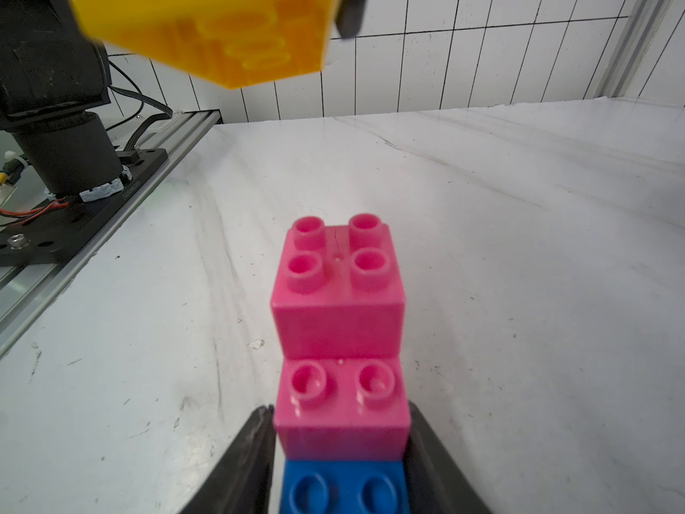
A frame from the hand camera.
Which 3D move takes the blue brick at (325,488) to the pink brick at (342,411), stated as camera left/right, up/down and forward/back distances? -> 0.4 centimetres to the right, then 1.8 centimetres up, then 0.0 centimetres back
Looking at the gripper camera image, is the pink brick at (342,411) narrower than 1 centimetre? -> no
